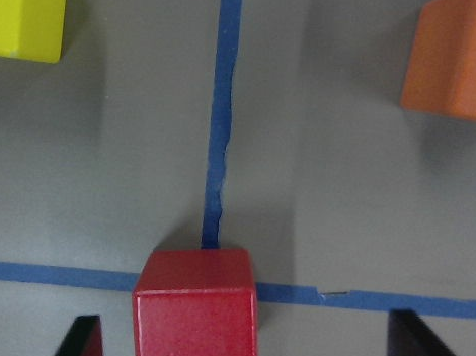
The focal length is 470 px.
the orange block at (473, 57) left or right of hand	Right
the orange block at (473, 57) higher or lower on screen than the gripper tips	Higher
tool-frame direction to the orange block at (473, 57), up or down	Up
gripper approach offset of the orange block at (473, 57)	0.6 inches
